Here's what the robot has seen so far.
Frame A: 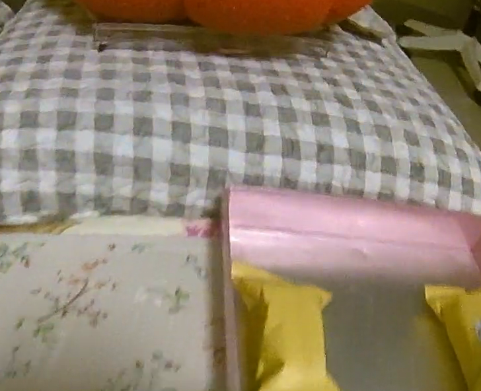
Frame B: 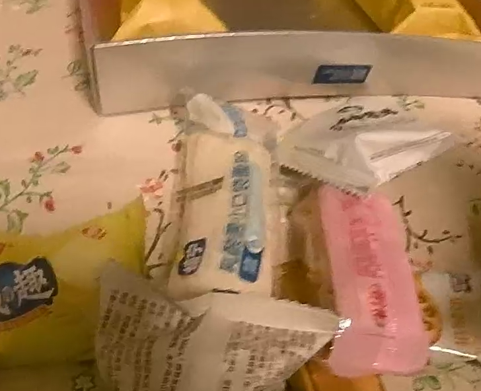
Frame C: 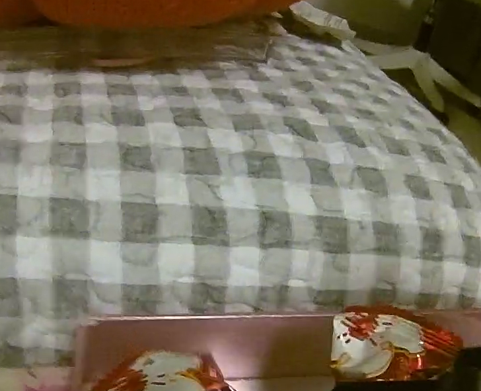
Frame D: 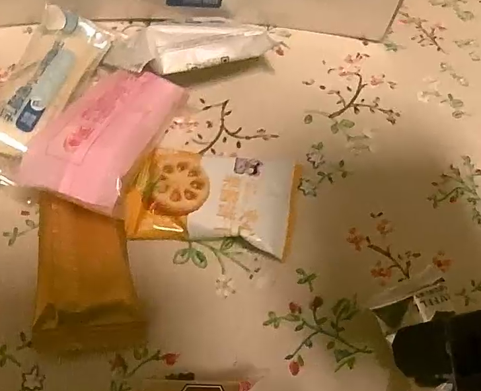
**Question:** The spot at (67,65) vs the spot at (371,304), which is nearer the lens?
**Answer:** the spot at (371,304)

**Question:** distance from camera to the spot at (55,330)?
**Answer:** about 16.3 cm

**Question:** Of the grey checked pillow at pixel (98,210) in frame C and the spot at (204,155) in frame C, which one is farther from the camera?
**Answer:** the spot at (204,155) in frame C

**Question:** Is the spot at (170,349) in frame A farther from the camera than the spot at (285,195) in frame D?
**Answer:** yes

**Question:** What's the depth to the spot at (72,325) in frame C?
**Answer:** about 19.6 cm

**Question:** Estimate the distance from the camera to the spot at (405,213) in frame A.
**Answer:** about 41.3 cm

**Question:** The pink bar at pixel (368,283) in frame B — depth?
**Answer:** about 16.9 cm

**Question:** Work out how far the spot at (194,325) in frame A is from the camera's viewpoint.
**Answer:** about 32.8 cm

